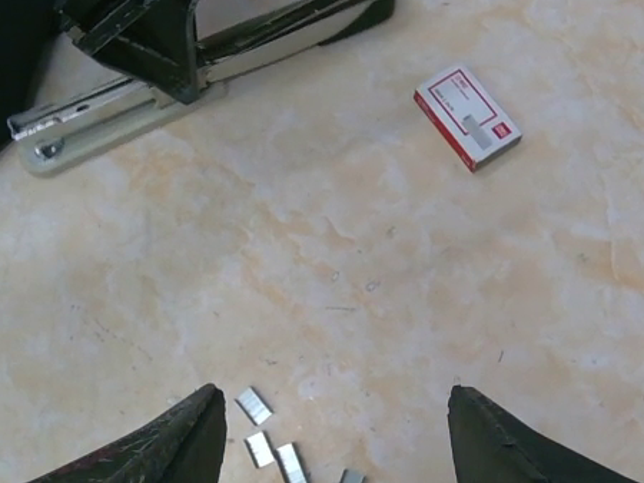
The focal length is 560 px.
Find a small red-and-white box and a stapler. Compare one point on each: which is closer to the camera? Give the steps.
Small red-and-white box: pixel (455, 101), depth ≈ 37.0 cm
Stapler: pixel (130, 22), depth ≈ 30.1 cm
Comparison: 30.1 < 37.0
Answer: stapler
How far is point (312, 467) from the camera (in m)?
0.339
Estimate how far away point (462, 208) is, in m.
0.367
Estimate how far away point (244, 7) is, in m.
0.411
